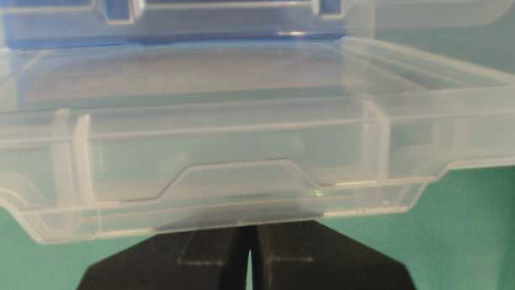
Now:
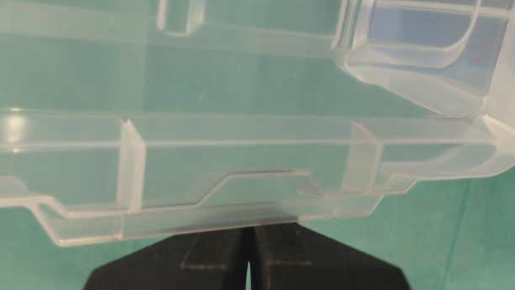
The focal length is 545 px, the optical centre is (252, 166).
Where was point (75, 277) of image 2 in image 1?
out of view
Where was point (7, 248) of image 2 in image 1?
out of view
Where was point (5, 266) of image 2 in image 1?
out of view
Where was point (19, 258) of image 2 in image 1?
out of view
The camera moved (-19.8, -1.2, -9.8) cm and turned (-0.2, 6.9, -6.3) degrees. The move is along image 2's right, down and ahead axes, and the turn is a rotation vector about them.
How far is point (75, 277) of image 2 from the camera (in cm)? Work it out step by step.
In image 1: out of view, so can't triangulate
Depth by eye: about 34.0 cm
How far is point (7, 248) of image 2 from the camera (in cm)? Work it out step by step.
In image 1: out of view, so can't triangulate
Depth by eye: about 32.1 cm
